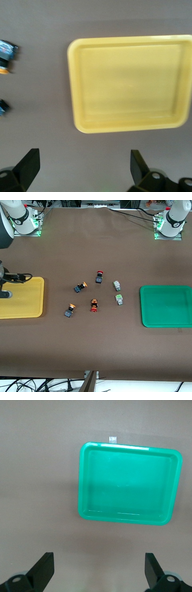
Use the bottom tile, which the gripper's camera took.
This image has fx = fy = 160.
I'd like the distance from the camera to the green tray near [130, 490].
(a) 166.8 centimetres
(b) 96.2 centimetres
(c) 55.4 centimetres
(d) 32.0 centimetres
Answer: (c)
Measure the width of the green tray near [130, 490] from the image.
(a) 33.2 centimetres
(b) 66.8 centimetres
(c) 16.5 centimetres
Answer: (a)
